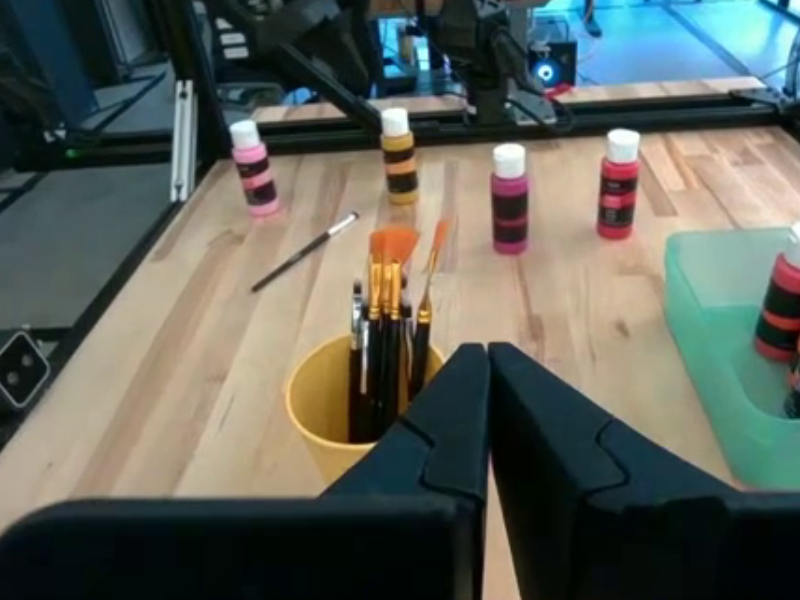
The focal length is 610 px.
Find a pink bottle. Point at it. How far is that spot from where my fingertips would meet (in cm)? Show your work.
Where the fingertips would meet: at (498, 371), depth ≈ 10.9 cm
Pink bottle: at (247, 165), depth ≈ 62.6 cm
Ahead = object depth - fingertip depth = 62.6 - 10.9 = 51.7 cm
Right of the fingertips ≈ -20.9 cm
Down from the fingertips ≈ -12.4 cm
Distance = √(ahead² + right² + down²) = √(51.7² + (-20.9)² + (-12.4)²) = 57.1 cm
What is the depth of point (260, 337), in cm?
49.3
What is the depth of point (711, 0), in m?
4.321
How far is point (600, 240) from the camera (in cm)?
57.2
